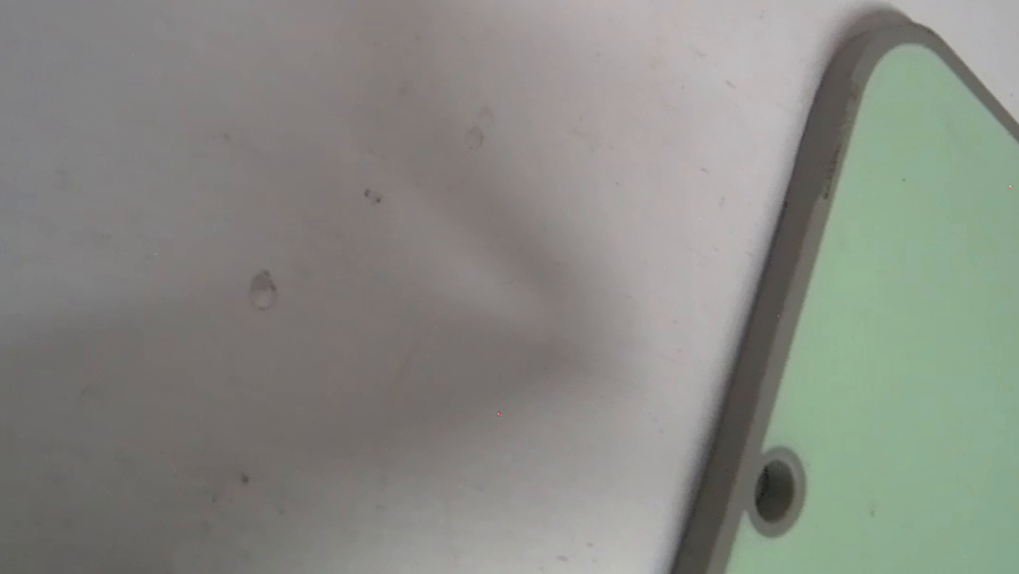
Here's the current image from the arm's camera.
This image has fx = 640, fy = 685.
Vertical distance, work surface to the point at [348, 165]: 0.0 cm
